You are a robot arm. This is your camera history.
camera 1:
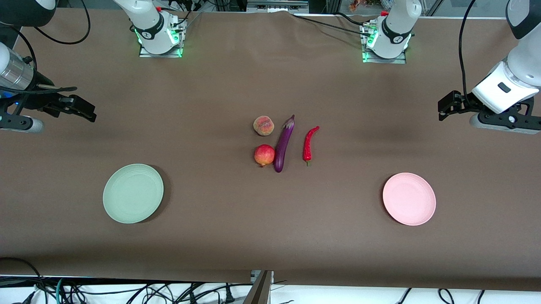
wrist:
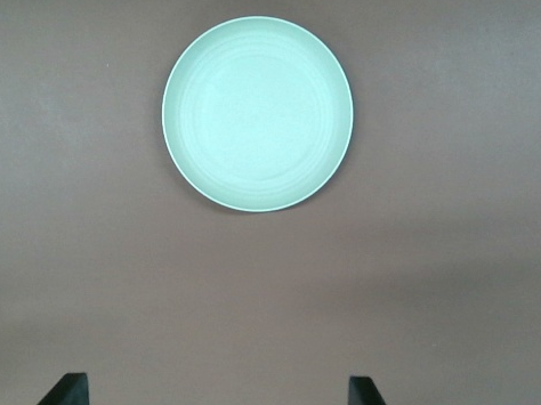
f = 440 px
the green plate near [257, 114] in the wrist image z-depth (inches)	21.4
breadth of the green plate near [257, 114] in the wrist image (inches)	9.1
